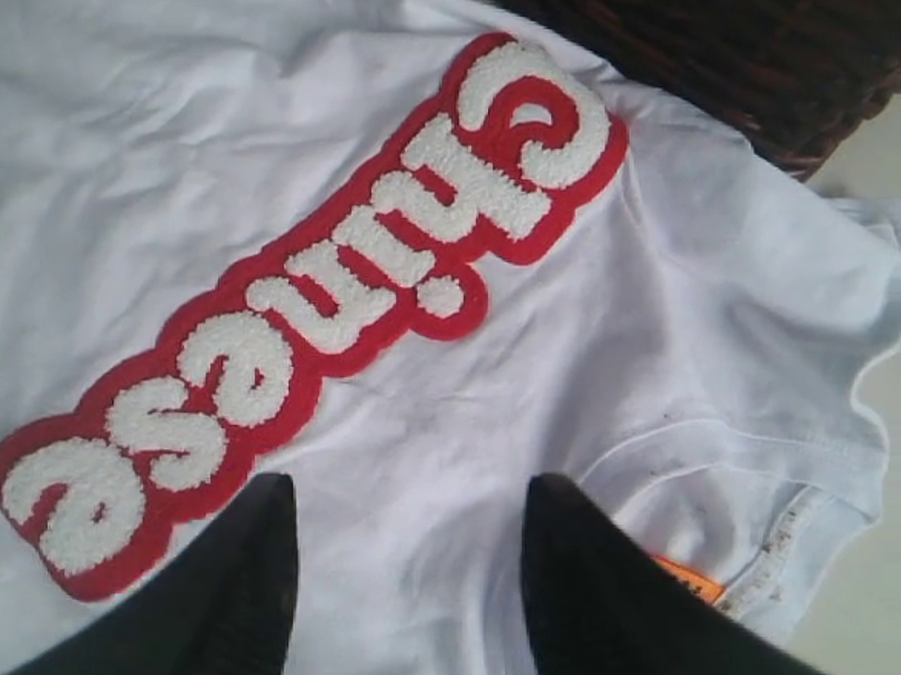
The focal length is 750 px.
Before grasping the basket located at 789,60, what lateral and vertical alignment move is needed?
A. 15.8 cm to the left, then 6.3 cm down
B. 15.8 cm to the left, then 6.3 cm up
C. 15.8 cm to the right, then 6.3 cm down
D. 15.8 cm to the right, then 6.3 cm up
D. 15.8 cm to the right, then 6.3 cm up
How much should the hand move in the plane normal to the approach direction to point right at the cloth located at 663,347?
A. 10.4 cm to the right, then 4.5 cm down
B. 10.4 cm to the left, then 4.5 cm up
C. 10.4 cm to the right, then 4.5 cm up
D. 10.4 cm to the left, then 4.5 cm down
A. 10.4 cm to the right, then 4.5 cm down
